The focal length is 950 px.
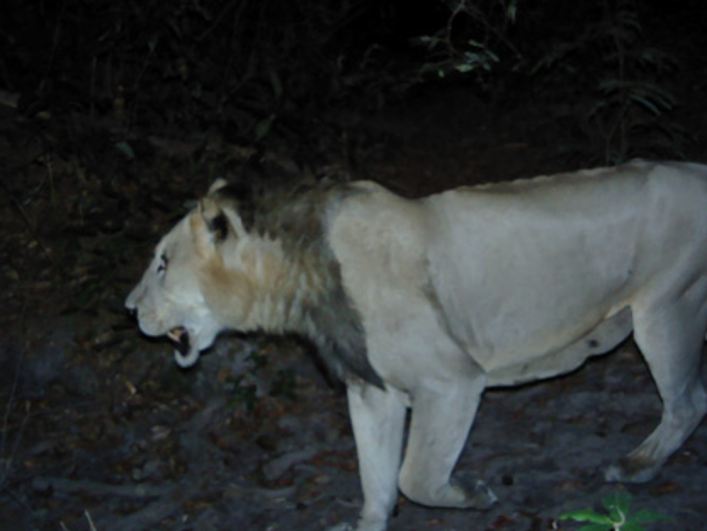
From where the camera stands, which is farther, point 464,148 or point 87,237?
point 464,148

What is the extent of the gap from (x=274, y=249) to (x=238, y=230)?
20cm

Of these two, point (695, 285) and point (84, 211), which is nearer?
point (695, 285)

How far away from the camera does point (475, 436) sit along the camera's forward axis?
5834 millimetres

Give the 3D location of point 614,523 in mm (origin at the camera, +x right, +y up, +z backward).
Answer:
(611, -603, -2263)

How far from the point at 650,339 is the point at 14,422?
162 inches

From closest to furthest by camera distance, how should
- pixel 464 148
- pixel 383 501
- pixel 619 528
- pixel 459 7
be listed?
1. pixel 619 528
2. pixel 459 7
3. pixel 383 501
4. pixel 464 148

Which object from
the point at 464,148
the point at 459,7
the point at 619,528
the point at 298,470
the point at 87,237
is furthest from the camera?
the point at 464,148

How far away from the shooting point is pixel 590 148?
8444 mm

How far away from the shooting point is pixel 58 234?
7.45 metres

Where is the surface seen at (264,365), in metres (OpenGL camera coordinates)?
(-0.63, -0.70, -6.71)

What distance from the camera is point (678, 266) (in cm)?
473

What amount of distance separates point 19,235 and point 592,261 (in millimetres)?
4782

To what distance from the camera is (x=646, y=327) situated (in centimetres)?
486

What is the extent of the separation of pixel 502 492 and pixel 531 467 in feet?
1.14

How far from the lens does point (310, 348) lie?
4.80 m

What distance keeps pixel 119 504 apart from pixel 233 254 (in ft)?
6.47

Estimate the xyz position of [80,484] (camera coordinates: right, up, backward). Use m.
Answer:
(-1.72, -1.37, -5.95)

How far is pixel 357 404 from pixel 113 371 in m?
2.63

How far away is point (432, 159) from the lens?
911cm

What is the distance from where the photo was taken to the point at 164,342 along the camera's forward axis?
6.76m

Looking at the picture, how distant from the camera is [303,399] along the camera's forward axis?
6.49 meters

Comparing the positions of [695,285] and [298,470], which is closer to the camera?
[695,285]
